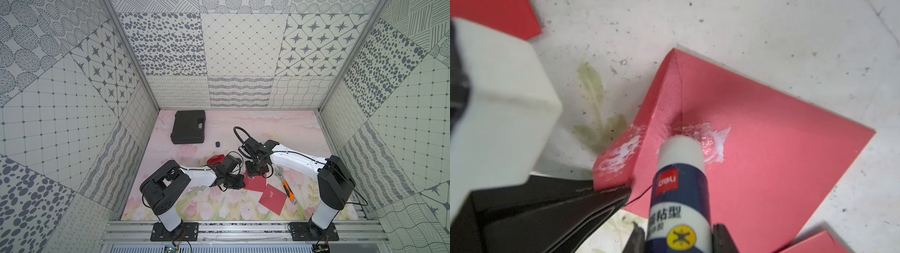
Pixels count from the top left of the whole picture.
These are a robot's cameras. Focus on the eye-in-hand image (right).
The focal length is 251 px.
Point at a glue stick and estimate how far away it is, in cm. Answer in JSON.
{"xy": [679, 188], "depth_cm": 9.7}
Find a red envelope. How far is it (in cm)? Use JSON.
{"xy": [766, 150], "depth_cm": 14.1}
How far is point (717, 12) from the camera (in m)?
0.120
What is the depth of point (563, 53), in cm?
13.9
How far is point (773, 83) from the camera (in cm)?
12.8
